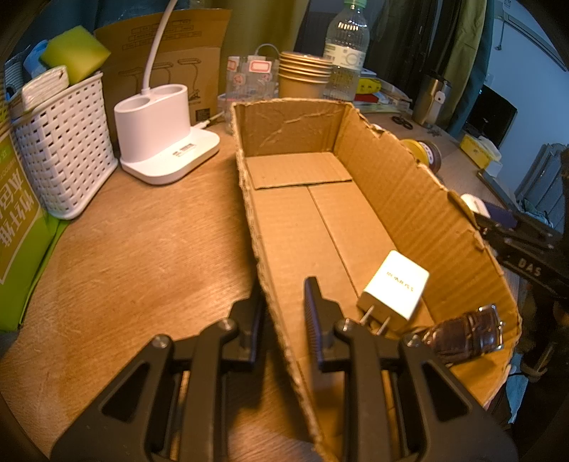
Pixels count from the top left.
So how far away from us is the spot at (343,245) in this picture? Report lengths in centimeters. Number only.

16.2

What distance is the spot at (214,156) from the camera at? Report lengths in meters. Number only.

0.220

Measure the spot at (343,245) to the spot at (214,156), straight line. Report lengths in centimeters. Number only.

16.2

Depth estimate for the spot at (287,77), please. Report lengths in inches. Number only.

8.9

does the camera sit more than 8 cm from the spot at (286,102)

yes

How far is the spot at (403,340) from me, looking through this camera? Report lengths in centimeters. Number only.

6.5

